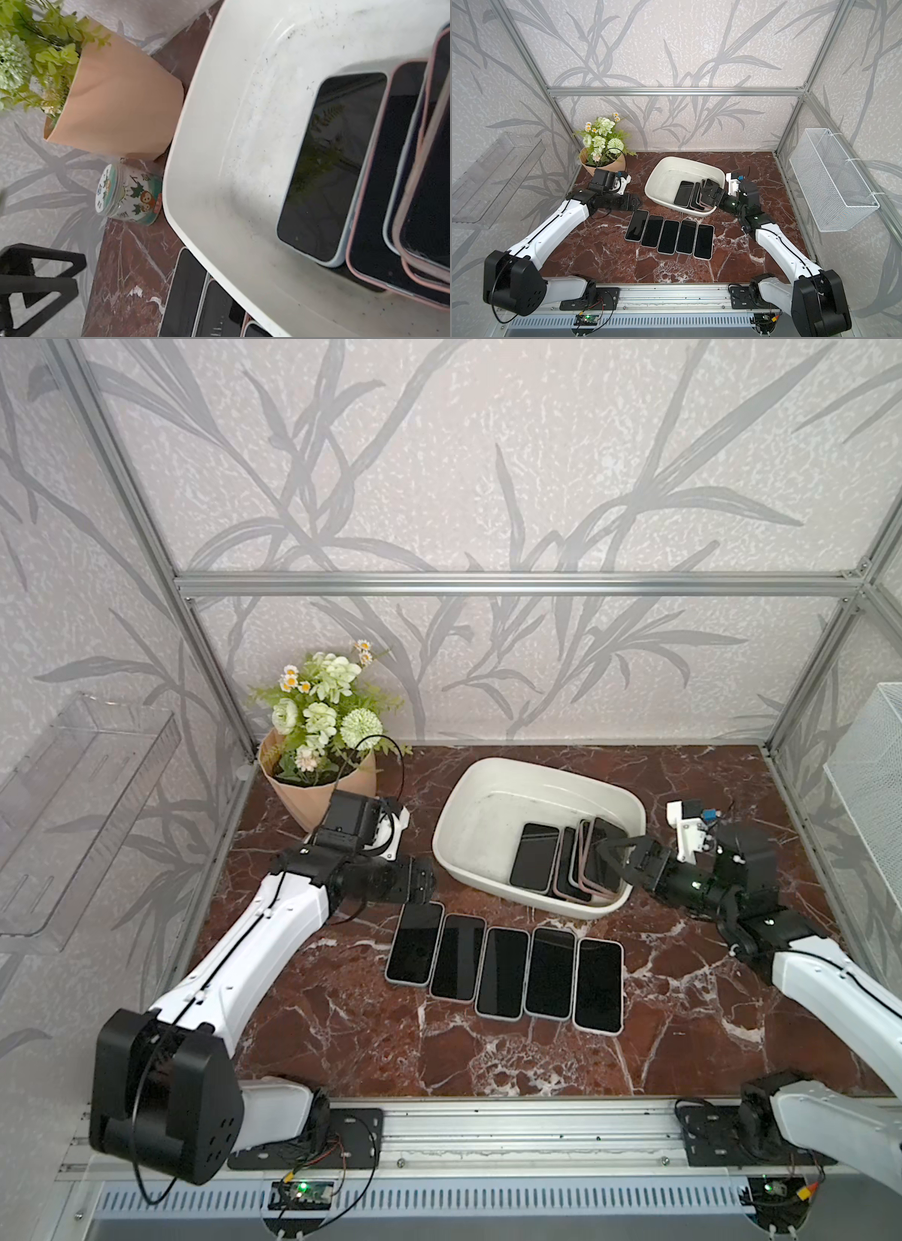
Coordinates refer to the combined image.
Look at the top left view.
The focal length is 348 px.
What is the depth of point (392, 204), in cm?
22.5
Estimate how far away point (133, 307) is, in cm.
55.8
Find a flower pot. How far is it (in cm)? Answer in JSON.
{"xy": [112, 98], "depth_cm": 50.8}
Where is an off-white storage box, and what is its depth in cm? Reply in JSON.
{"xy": [263, 118], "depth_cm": 41.0}
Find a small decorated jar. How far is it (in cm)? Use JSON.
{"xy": [127, 194], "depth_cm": 53.7}
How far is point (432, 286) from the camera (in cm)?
19.5
